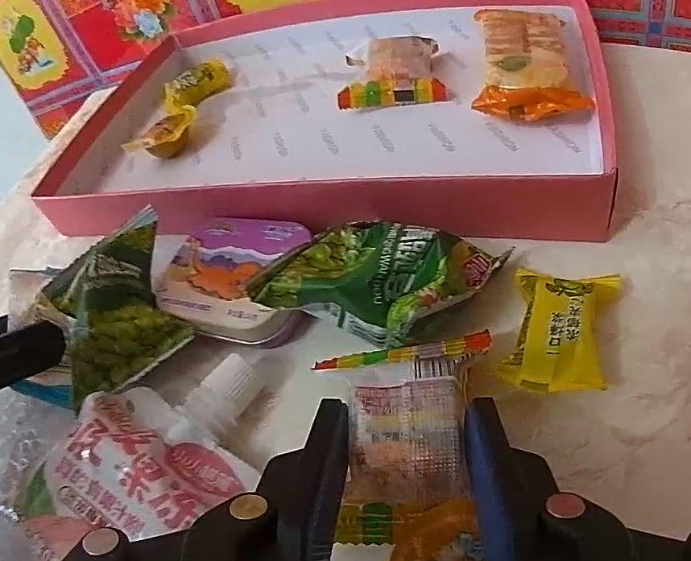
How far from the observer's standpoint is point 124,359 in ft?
0.542

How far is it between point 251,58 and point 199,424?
26.3 centimetres

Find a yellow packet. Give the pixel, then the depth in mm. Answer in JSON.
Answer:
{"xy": [563, 329], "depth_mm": 124}

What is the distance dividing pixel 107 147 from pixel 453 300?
0.840ft

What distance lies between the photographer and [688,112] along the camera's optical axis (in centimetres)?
18.4

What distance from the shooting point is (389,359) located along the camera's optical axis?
0.124 m

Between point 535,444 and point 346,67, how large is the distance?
231mm

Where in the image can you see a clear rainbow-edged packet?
(406, 446)

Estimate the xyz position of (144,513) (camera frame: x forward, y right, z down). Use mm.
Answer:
(117, -56, 62)

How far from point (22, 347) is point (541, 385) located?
17.6 centimetres

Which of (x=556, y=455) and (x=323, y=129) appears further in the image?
(x=323, y=129)

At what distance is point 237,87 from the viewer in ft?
0.965

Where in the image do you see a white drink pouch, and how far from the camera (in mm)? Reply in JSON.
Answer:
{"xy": [144, 470], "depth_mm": 123}

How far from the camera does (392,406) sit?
0.117 m

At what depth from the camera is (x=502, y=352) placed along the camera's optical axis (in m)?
0.145

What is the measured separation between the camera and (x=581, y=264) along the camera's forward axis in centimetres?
15.6

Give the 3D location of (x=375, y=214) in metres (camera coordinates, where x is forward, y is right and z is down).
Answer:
(0.174, 0.010, -0.023)

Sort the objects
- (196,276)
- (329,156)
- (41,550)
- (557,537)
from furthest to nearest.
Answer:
(329,156) → (196,276) → (41,550) → (557,537)

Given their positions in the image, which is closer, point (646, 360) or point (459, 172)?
point (646, 360)

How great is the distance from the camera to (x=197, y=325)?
0.560 ft
